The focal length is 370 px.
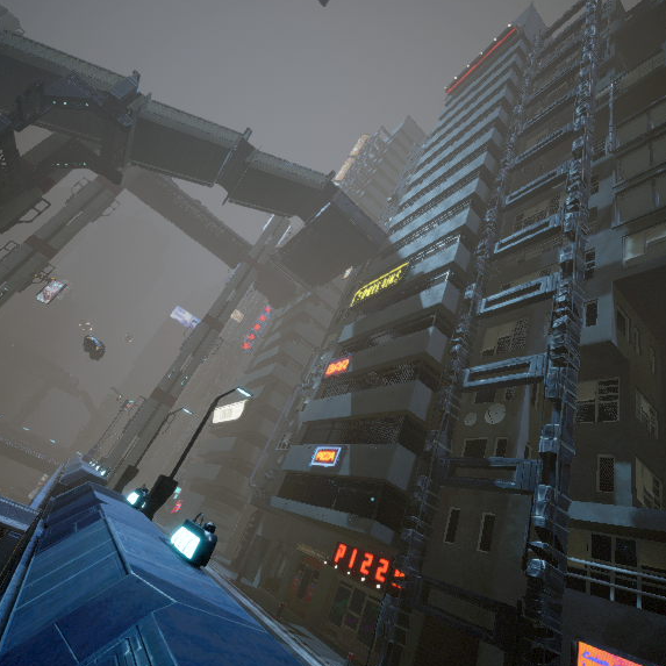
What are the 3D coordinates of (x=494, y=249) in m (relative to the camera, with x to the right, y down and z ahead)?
(8.40, -4.33, 19.58)

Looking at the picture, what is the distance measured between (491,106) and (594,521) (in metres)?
30.5

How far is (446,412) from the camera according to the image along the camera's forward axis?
15208mm

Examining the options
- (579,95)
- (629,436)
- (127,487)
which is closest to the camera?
(629,436)

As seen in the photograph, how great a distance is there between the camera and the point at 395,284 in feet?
76.0

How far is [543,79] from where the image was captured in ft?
108

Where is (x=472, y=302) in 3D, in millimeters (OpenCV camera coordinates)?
(6694, -1433, 17960)

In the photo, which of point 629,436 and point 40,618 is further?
point 629,436

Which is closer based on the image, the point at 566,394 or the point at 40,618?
the point at 40,618

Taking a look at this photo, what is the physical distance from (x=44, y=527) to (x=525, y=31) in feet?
159

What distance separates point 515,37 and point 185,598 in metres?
47.8

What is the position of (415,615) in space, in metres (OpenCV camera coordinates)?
(2.97, 10.16, 13.03)

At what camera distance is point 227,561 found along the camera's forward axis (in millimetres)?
27249

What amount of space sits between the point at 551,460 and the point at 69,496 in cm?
1364

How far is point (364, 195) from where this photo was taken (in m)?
58.0

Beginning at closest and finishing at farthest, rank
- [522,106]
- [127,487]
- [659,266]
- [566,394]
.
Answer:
1. [566,394]
2. [659,266]
3. [522,106]
4. [127,487]

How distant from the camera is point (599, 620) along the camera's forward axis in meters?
9.33

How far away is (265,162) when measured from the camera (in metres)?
27.9

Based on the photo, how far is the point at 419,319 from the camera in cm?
1978

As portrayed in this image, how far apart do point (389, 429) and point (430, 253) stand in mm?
12169

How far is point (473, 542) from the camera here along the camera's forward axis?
13.0m

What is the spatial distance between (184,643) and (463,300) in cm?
1836
